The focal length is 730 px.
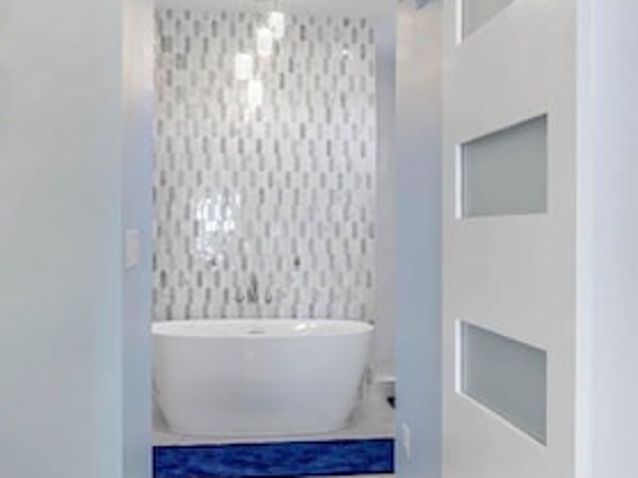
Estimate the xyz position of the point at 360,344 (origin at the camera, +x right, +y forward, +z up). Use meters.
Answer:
(0.23, 4.23, -0.61)

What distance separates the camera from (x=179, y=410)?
410 cm

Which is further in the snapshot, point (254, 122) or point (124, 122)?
point (254, 122)

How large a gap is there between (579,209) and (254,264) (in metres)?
3.94

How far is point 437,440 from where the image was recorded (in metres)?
2.51

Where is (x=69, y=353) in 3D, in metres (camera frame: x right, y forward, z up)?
(-0.71, 2.05, -0.32)

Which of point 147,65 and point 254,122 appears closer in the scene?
point 147,65

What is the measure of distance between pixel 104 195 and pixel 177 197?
3.03 metres

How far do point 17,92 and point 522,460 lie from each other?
1.63 meters

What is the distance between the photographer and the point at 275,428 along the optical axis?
13.5ft

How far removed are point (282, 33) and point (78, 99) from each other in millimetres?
2905

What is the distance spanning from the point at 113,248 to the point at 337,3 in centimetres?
326

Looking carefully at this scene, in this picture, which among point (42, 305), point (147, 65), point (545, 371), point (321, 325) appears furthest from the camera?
point (321, 325)

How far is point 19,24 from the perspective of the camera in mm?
2029

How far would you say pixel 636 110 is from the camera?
146cm

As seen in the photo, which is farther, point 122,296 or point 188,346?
point 188,346

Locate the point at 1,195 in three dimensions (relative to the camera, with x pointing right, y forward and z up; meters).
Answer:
(-0.89, 2.03, 0.12)

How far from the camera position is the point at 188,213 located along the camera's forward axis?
16.6 ft

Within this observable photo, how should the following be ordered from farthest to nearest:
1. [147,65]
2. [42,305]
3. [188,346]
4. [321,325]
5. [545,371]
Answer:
[321,325], [188,346], [147,65], [42,305], [545,371]

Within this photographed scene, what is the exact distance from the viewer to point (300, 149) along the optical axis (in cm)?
520

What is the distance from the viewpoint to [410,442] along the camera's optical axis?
2.89 meters

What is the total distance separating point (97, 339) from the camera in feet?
6.76

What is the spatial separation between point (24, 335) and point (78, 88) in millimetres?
712
